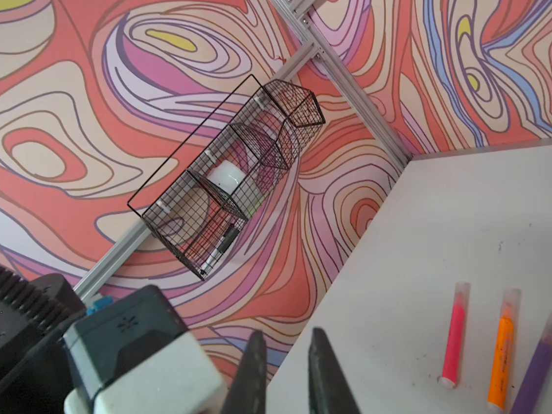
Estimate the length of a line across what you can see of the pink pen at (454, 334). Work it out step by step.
Real size ≈ 13.5 cm
Endpoints: (447, 387), (461, 282)
Apparent size = √((461 − 447)² + (387 − 282)²) = 106 px
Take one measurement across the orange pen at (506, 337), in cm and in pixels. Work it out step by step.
Real size ≈ 14.2 cm
Endpoints: (496, 413), (514, 288)
Apparent size = √((514 − 496)² + (413 − 288)²) = 126 px
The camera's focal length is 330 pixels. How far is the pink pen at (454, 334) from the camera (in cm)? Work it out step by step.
Depth = focal length × real size ÷ apparent size = 330 × 13.5 ÷ 106 = 42.0 cm
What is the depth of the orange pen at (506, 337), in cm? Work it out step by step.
Depth = focal length × real size ÷ apparent size = 330 × 14.2 ÷ 126 = 37.2 cm
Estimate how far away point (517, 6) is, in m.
0.499
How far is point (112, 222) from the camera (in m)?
0.610
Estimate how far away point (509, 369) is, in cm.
37.4
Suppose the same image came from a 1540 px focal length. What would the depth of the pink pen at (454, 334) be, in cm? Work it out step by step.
Depth = focal length × real size ÷ apparent size = 1540 × 13.5 ÷ 106 = 196.1 cm
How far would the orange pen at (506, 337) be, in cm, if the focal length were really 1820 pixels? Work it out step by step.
Depth = focal length × real size ÷ apparent size = 1820 × 14.2 ÷ 126 = 205.1 cm
